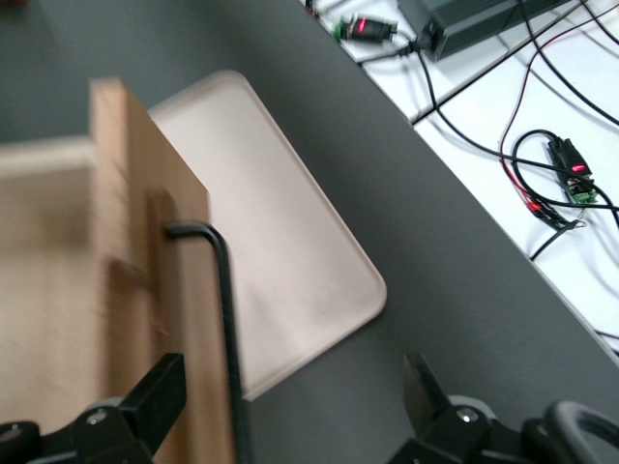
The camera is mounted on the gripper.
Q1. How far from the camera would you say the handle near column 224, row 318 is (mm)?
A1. 204 mm

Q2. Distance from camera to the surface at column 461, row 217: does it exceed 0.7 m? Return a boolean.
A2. false

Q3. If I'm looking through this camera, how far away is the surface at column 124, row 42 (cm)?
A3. 56.3 cm

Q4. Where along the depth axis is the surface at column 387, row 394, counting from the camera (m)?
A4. 0.425 m

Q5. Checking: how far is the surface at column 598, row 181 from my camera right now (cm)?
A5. 48.0 cm

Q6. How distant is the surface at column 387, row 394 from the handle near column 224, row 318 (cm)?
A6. 29.2 cm

